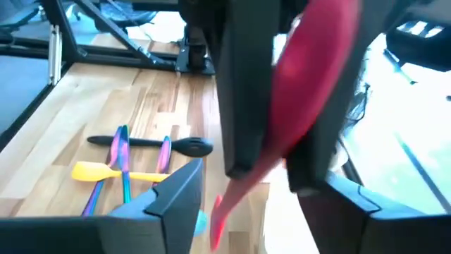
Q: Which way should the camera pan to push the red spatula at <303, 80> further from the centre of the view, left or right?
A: left
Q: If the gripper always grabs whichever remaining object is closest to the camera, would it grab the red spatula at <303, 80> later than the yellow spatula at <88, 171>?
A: no
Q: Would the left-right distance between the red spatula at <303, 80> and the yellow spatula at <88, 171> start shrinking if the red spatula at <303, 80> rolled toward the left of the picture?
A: yes
